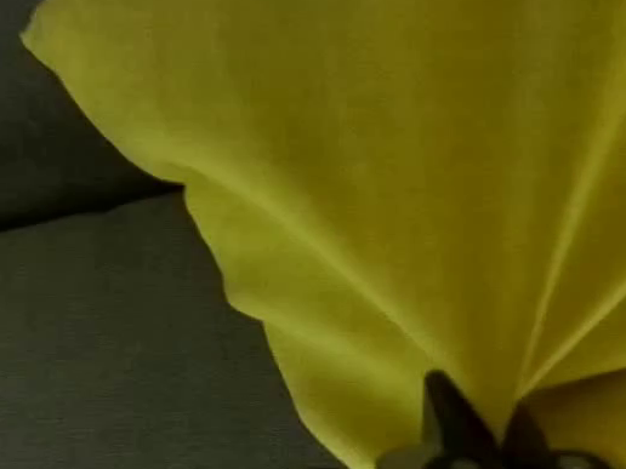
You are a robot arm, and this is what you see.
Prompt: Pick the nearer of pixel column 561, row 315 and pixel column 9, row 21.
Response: pixel column 561, row 315

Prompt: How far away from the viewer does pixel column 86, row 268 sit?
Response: 533 millimetres

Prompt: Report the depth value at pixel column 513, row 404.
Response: 137 millimetres

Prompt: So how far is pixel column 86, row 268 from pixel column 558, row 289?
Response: 435 millimetres

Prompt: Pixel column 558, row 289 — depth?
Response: 133 millimetres

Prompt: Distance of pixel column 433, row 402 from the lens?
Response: 151 millimetres

